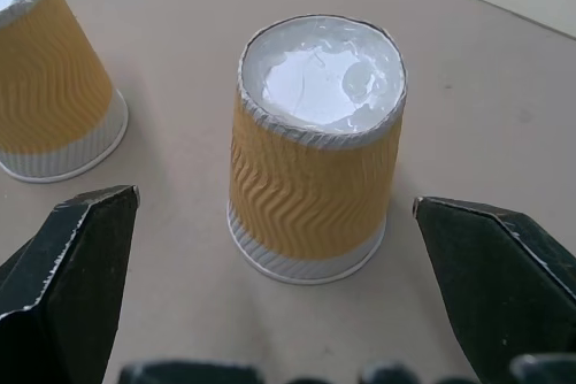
> Set the gripper width for the cup at [322, 87]: how wide is it? Tell me briefly.
53 millimeters
> Report the longest visible dimension of the cup at [322, 87]. Tell me briefly.
It's 100 millimeters long.
